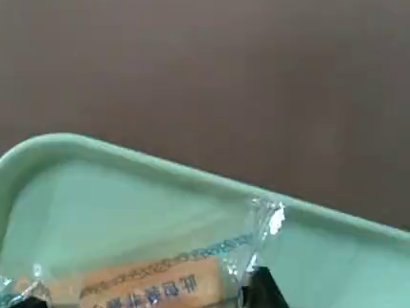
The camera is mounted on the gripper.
please estimate depth for the bread pack near (x=148, y=301)
Reply in plain English.
Answer:
The distance from the camera to the bread pack near (x=148, y=301) is 0.133m.
